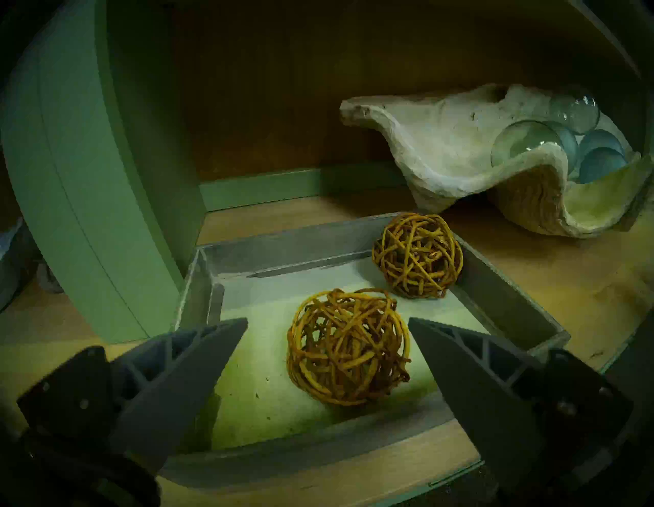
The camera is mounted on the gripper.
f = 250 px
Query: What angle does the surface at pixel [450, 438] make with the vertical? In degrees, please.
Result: 90
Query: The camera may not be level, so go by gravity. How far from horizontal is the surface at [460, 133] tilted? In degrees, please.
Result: 66
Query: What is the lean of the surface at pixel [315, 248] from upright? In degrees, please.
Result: 5
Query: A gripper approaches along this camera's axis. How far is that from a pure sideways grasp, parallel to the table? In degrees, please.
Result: 36
